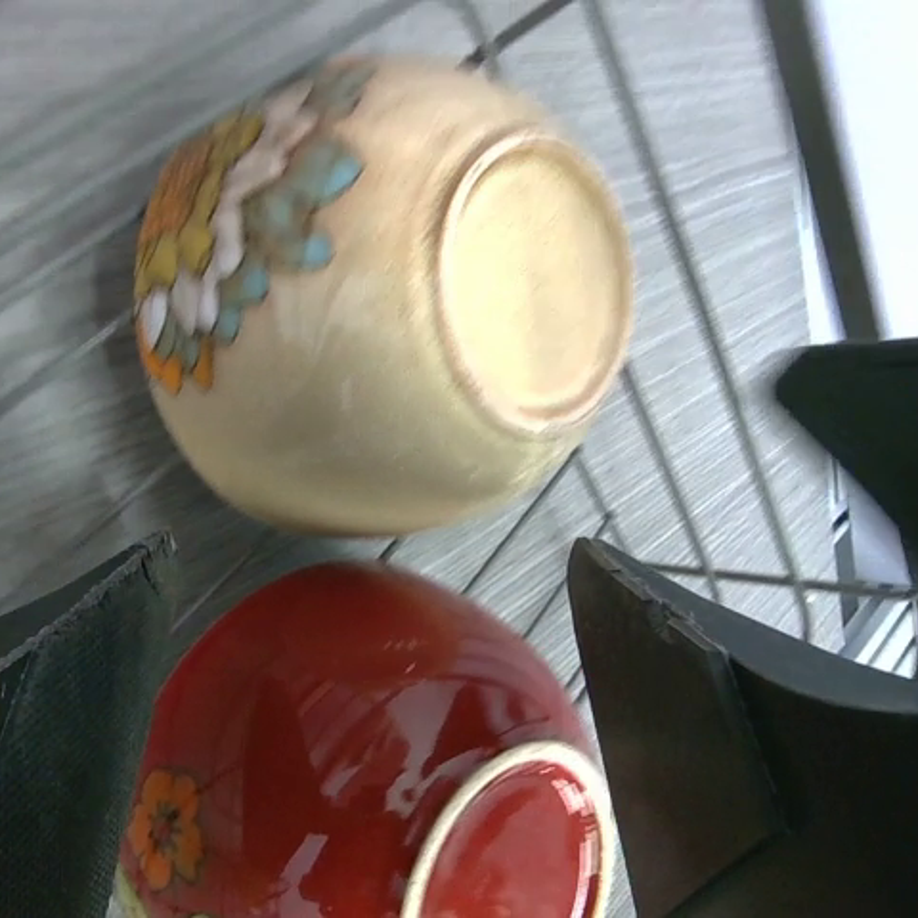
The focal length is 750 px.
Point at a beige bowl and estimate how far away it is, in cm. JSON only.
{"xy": [385, 276], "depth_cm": 12.6}
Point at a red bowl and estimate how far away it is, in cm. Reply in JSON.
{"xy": [364, 754], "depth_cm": 14.1}
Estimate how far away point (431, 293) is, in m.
0.128
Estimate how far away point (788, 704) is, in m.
0.070
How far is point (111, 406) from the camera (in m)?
0.179
